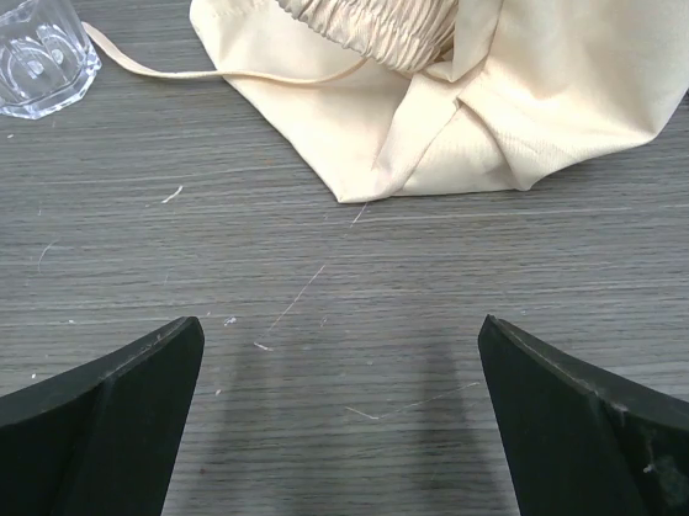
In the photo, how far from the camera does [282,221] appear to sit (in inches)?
8.69

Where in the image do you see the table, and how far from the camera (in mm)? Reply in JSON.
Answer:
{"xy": [451, 248], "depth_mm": 210}

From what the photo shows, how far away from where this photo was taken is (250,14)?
27.2 cm

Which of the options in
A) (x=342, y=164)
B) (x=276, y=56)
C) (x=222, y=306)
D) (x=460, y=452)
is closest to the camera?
(x=460, y=452)

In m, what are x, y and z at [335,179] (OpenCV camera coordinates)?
(-0.004, -0.036, 0.224)

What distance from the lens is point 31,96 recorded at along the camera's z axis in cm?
24.9

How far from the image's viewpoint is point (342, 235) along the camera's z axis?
216 mm

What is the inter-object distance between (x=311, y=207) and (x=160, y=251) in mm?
70

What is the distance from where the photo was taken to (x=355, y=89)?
0.796 feet

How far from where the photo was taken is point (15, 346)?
0.20 m

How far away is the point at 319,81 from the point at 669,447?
219 mm

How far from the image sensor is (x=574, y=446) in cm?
8.8

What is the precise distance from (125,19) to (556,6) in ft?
0.80

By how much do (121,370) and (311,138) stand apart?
0.16 meters

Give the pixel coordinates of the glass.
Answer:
[20, 44]

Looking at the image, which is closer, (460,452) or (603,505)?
(603,505)

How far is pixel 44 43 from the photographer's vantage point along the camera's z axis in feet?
0.76

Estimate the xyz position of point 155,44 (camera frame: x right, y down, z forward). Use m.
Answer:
(-0.108, -0.123, 0.280)

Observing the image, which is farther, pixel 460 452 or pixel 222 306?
pixel 222 306
